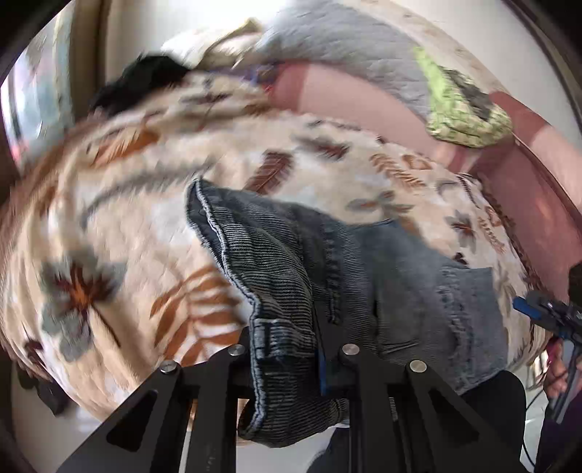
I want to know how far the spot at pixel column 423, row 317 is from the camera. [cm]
21.7 cm
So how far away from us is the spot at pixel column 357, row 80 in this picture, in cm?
52.7 cm
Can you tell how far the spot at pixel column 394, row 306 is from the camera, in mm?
209 mm
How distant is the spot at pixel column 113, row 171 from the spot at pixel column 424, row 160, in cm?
83.7 cm
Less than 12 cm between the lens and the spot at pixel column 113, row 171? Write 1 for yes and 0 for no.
0
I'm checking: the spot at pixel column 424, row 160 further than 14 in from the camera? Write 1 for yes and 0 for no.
1
